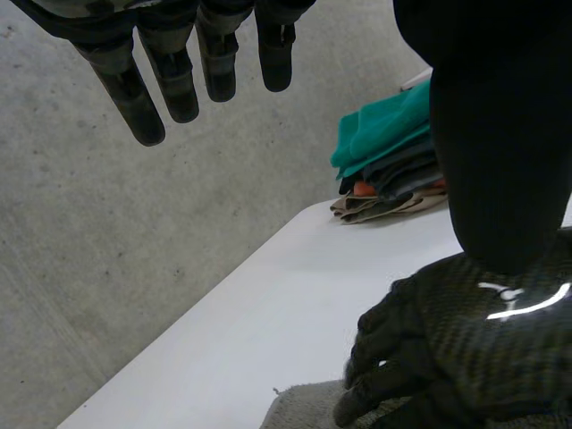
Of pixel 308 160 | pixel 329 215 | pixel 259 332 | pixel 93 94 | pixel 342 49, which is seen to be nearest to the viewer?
pixel 259 332

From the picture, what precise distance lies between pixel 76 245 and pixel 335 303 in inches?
17.32

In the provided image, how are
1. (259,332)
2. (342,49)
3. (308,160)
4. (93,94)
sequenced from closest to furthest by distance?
(259,332) → (93,94) → (308,160) → (342,49)

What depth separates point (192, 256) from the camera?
2.425 feet

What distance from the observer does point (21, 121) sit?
557 millimetres

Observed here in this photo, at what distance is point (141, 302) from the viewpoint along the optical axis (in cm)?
64.8

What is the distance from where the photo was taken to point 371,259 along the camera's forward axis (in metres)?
0.535

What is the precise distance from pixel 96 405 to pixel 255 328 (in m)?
0.272

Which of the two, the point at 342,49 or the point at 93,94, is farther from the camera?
the point at 342,49

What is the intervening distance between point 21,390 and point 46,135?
39.5 centimetres

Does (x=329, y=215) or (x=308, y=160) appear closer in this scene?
(x=329, y=215)

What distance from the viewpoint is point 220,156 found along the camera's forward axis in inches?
32.85

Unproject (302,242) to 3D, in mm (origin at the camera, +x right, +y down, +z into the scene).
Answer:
(33, 53, 749)

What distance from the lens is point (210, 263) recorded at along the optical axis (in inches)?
30.27

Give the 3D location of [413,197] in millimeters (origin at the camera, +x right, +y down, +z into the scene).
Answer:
(207, -34, 574)

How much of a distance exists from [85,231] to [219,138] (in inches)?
14.64

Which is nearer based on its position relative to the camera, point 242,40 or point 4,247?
point 4,247

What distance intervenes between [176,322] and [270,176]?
44.5 cm

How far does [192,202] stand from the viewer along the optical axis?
0.760 metres

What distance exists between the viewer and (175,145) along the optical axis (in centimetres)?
75.4

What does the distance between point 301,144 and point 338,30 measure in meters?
0.586

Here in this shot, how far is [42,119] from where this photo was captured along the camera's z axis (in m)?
0.579

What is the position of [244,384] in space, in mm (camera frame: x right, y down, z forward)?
(-49, 192, 400)
